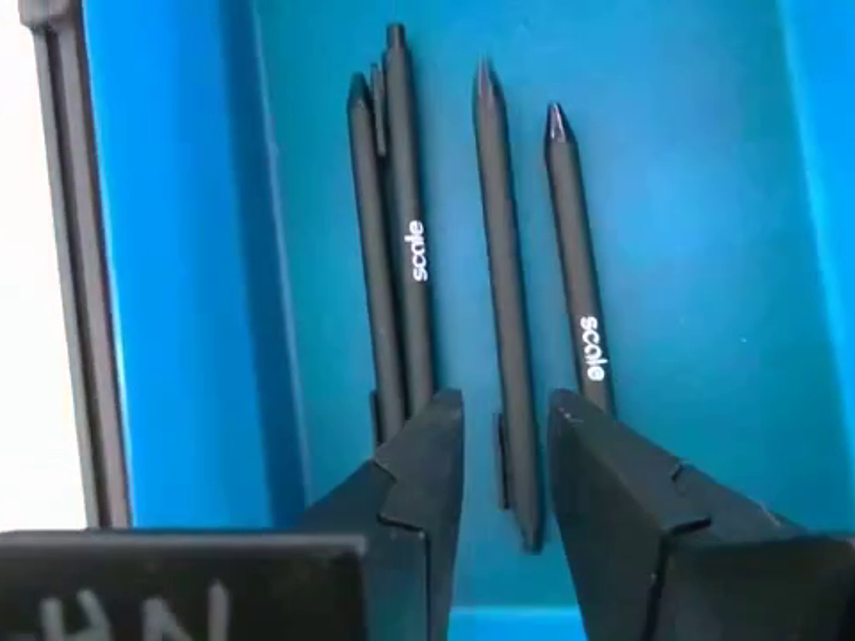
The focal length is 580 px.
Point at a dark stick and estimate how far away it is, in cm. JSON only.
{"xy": [515, 421], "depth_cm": 17.4}
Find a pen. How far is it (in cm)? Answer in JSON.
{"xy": [382, 348], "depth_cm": 18.3}
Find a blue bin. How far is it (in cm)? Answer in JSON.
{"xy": [793, 123], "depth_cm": 16.0}
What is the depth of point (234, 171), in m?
0.179
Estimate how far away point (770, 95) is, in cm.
16.2
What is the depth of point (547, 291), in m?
0.177
